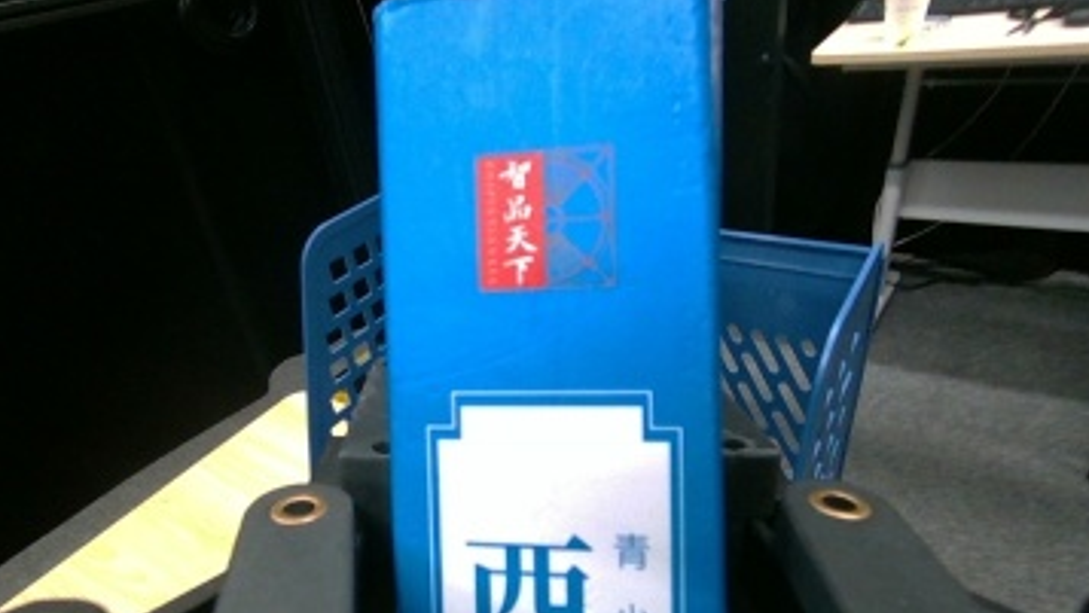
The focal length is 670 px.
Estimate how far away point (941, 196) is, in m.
1.667
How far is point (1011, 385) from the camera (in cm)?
147.8
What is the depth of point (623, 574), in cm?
6.8
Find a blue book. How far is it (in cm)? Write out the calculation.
Pixel: (544, 77)
Endpoints: (392, 353), (715, 343)
Size in the image = sqrt((715 - 392)^2 + (353 - 343)^2) = 323 px
Physical size: about 3.2 cm
Depth = focal length * physical size / size in the image = 670 * 3.2 / 323 = 6.6 cm
